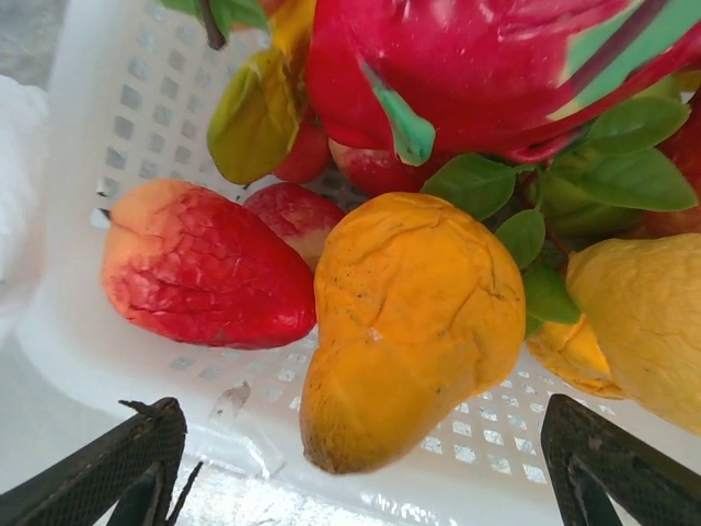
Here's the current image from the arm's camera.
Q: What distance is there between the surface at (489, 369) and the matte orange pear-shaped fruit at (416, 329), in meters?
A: 0.027 m
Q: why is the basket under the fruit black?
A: it's not black, it's white
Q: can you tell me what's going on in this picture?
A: a gripper is positioned over a white plastic basket holding colorful artificial fruit and some green leaves.
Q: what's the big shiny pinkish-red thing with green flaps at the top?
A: a fake dragon fruit
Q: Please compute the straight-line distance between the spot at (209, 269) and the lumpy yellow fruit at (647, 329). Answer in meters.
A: 0.120 m
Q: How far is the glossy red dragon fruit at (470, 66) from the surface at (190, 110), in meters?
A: 0.115 m
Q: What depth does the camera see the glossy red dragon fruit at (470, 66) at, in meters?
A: 0.097 m
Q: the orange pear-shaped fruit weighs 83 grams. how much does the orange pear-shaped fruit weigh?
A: 83 grams
